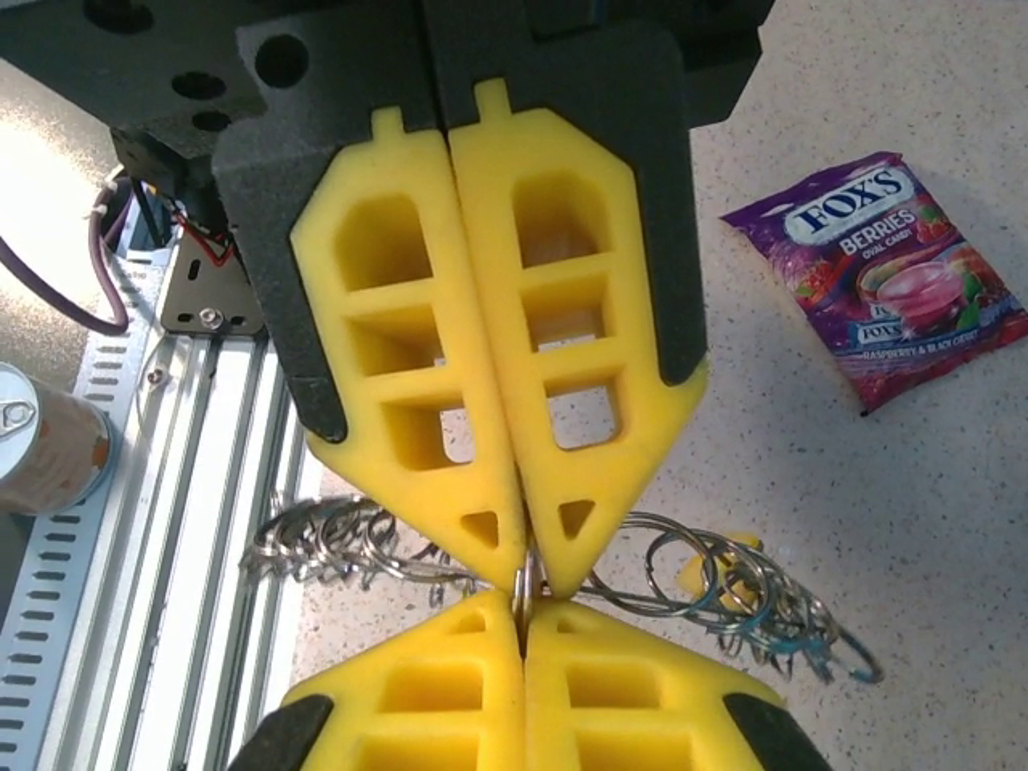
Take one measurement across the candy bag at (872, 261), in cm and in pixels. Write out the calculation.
Actual span ≈ 16.1 cm
Opposite edges: (809, 177), (952, 369)
Apparent span = √((952 - 809)² + (369 - 177)²) = 239 px
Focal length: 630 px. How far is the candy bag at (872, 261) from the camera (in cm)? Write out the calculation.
Depth = focal length × actual span / apparent span = 630 × 16.1 / 239 = 42.4 cm
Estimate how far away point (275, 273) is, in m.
0.07
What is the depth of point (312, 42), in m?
0.07
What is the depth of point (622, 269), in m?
0.07
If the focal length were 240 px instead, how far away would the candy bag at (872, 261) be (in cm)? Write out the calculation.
Depth = focal length × actual span / apparent span = 240 × 16.1 / 239 = 16.2 cm
